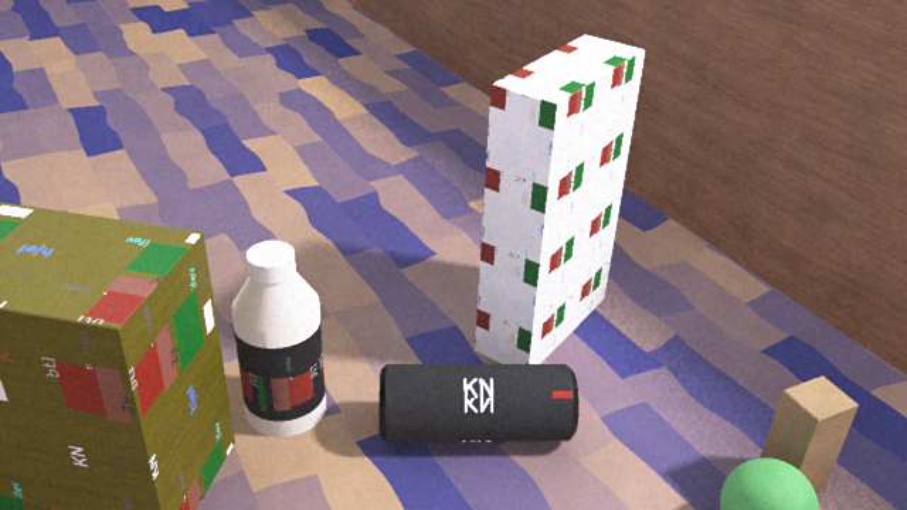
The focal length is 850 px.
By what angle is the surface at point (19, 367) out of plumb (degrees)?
approximately 0 deg
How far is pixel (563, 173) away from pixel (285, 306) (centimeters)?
approximately 20.4 cm
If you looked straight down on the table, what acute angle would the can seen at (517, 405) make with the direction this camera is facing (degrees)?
approximately 86 deg
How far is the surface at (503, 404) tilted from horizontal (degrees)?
approximately 49 deg
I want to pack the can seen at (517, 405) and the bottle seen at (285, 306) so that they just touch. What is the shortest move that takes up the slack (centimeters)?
approximately 4.0 cm
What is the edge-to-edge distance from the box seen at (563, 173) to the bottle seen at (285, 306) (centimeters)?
approximately 12.6 cm
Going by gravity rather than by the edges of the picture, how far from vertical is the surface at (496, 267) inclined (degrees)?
approximately 0 deg
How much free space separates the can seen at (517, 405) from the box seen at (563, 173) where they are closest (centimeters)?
approximately 3.0 cm
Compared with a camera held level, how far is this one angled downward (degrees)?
approximately 34 deg
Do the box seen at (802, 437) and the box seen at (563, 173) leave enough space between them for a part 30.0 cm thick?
nope
